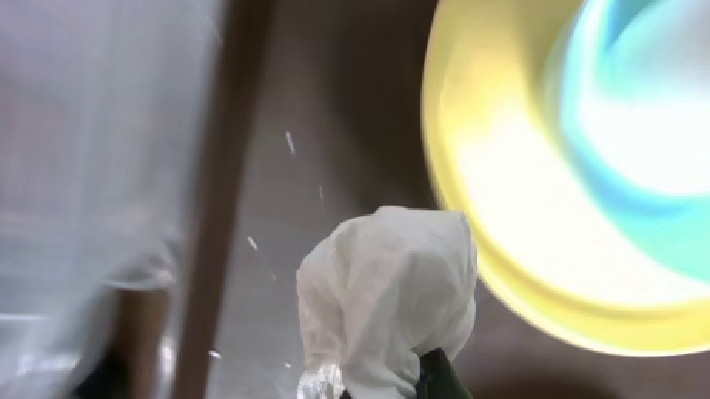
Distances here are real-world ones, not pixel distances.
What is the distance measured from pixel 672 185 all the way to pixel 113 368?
21.1 centimetres

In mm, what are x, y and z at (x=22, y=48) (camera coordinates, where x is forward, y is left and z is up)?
(175, 111, 50)

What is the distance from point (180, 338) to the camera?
188 millimetres

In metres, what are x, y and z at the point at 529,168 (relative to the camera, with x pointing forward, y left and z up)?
(0.180, -0.064, 0.011)

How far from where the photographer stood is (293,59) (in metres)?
0.179

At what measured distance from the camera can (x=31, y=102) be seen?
0.582 ft

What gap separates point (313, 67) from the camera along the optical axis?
180mm

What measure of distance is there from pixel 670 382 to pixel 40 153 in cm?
25.7

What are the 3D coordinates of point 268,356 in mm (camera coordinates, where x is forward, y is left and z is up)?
(191, 32, -59)

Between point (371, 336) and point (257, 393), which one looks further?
point (257, 393)

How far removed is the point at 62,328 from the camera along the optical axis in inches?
7.33

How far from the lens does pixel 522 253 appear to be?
0.602 feet

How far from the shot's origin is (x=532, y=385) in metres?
0.196

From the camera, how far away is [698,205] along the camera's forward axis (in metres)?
0.166

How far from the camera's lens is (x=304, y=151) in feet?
0.600

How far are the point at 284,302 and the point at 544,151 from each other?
11.1 cm

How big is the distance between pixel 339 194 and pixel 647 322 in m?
0.129

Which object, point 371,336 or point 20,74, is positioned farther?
point 20,74

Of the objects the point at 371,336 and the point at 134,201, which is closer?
the point at 371,336

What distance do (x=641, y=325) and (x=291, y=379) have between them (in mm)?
136

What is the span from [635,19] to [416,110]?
0.253 feet
